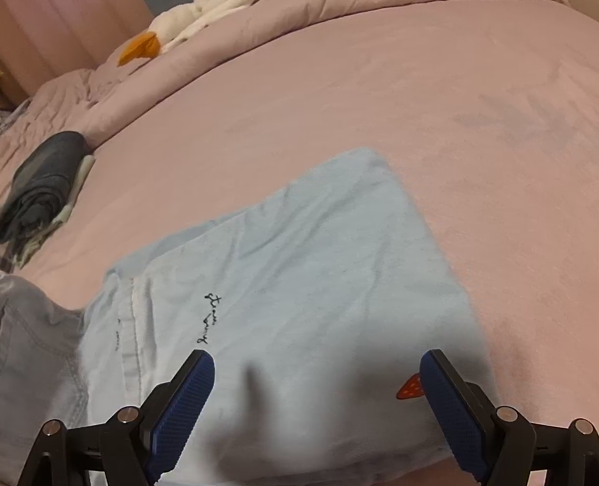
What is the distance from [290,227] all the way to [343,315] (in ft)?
0.194

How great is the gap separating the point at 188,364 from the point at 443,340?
4.34 inches

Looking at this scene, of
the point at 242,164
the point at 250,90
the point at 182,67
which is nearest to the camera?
the point at 242,164

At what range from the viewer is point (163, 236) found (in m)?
0.260

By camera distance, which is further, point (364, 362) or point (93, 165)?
point (93, 165)

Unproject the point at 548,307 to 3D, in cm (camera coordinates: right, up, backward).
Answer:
(13.0, -3.0, -11.4)

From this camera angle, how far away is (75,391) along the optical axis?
189mm

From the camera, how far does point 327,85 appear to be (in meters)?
0.303

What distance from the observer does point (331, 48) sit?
36.9 cm

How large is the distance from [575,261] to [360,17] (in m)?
0.532

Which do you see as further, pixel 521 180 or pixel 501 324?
pixel 521 180

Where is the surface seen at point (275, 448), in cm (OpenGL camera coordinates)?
(-1.3, -9.5, -11.7)

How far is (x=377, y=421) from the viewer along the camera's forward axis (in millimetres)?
110

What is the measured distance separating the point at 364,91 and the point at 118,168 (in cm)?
39.1

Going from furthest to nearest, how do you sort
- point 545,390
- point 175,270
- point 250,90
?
point 250,90 → point 175,270 → point 545,390

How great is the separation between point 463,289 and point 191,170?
0.918 ft

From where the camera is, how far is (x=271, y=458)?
0.113 m

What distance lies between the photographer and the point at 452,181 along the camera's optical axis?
0.581 feet

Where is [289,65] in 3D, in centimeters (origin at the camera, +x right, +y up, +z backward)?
(-1.8, 25.7, -37.7)

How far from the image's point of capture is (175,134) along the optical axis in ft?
1.262

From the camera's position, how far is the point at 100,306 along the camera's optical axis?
0.227 m

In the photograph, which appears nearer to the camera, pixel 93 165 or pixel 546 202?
pixel 546 202

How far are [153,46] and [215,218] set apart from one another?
2.311 ft
